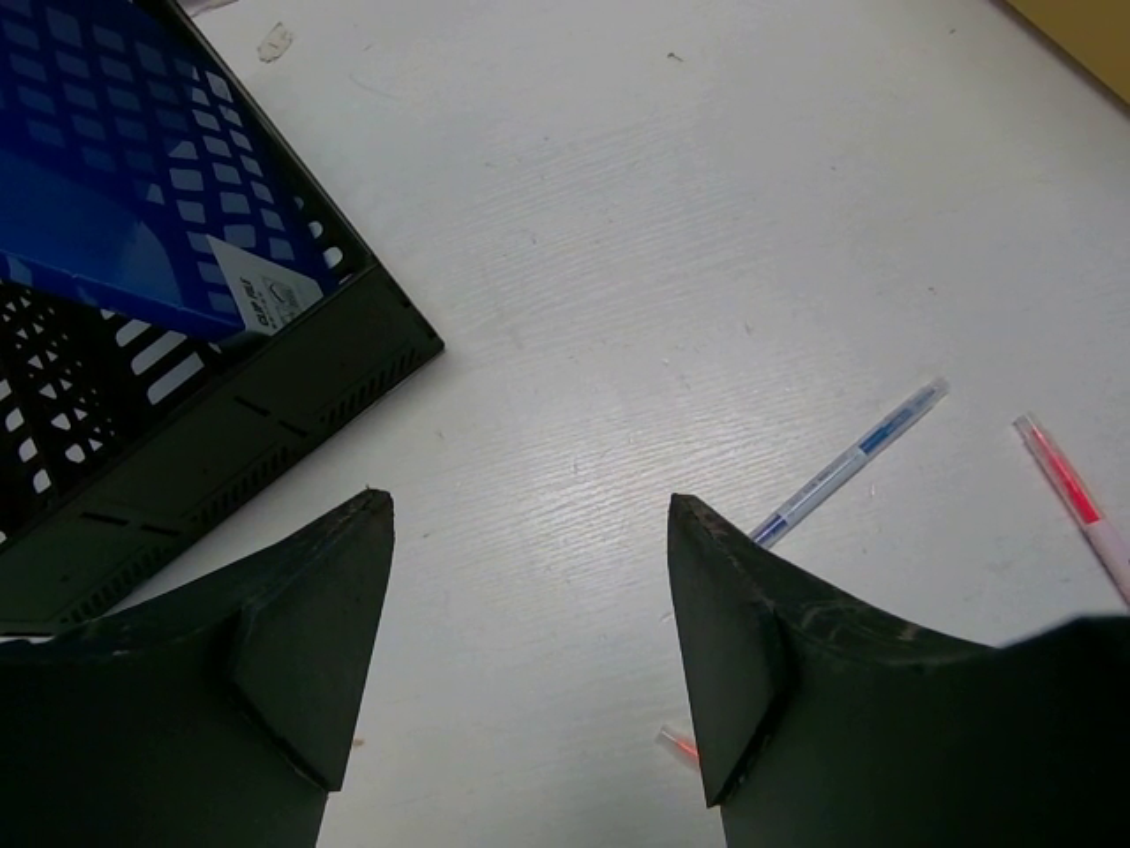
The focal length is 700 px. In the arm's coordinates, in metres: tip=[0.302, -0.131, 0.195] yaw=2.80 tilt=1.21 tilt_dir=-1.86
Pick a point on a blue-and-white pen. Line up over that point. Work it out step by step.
Blue-and-white pen: at (850, 463)
Spot straight below the gripper: (599, 591)
Error right in the picture ≈ 0.119 m
Error up in the picture ≈ 0.056 m
Picture right, in the arm's axes = (cos(yaw), sin(yaw)) = (cos(2.80), sin(2.80)) = (-0.942, 0.335)
Picture up, in the arm's axes = (-sin(yaw), cos(yaw)) = (-0.335, -0.942)
Move = error right × picture right + error up × picture up = 0.119 × (-0.942, 0.335) + 0.056 × (-0.335, -0.942) = (-0.131, -0.013) m
New position = tip + move = (0.302, -0.131) + (-0.131, -0.013) = (0.171, -0.144) m
Distance to move = √((-0.131)² + (-0.013)²) = 0.132 m
Lined up before moving (within 0.02 m)? 0.132 ≥ 0.02, so no
